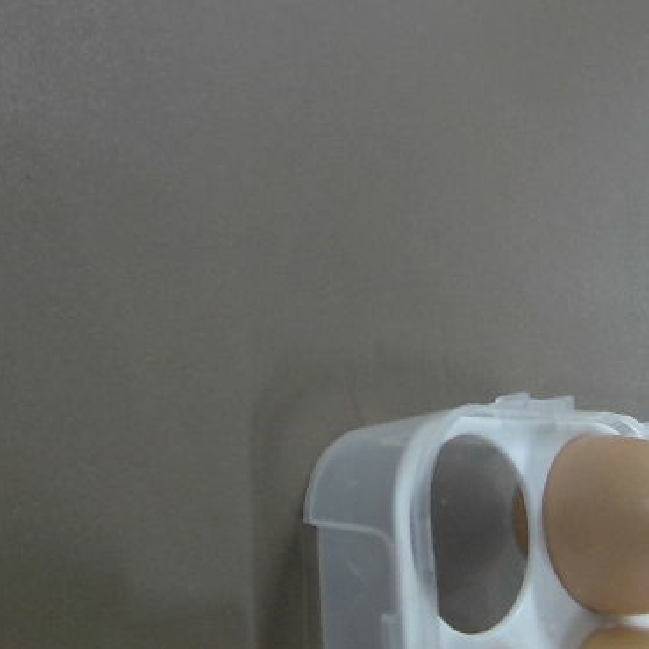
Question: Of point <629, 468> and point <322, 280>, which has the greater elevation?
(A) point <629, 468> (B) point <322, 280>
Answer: (A)

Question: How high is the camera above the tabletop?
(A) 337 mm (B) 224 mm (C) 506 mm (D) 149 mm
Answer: (D)

